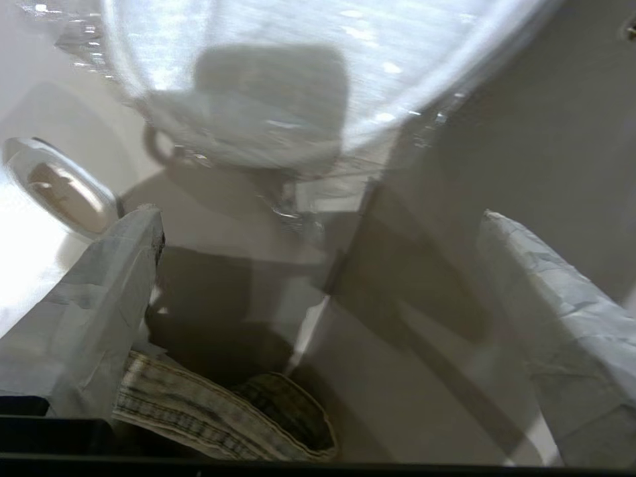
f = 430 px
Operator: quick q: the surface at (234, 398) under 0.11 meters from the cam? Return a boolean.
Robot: False
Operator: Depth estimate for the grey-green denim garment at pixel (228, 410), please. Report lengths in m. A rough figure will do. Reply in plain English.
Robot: Looking through the camera, the grey-green denim garment at pixel (228, 410) is about 0.20 meters away.
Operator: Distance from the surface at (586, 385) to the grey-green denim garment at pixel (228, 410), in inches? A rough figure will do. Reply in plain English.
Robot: In the real scene, the grey-green denim garment at pixel (228, 410) and the surface at (586, 385) are separated by 6 inches, point to point.
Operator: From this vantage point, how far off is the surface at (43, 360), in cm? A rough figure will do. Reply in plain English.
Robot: Relative to the camera, the surface at (43, 360) sits at a depth of 8 centimeters.
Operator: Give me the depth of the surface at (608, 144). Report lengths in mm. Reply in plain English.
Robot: Relative to the camera, the surface at (608, 144) sits at a depth of 139 millimeters.
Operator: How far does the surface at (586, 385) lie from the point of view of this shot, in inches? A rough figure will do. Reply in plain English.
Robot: The surface at (586, 385) has a depth from the camera of 4 inches.
